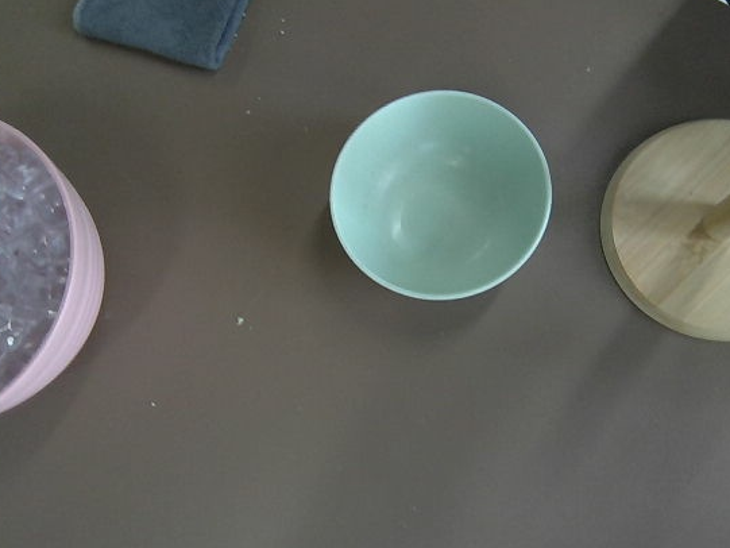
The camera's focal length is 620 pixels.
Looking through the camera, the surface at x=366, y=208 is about 16.3 in away.
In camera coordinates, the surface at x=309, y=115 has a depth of 18.2 in.
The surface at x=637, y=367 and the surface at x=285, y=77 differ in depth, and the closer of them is the surface at x=637, y=367.
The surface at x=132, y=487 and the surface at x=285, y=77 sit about 12.2 in from each other.
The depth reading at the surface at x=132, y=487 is 16.7 in.
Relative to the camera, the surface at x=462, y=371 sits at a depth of 16.1 in.
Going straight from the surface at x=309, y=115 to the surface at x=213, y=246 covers 4.6 in.
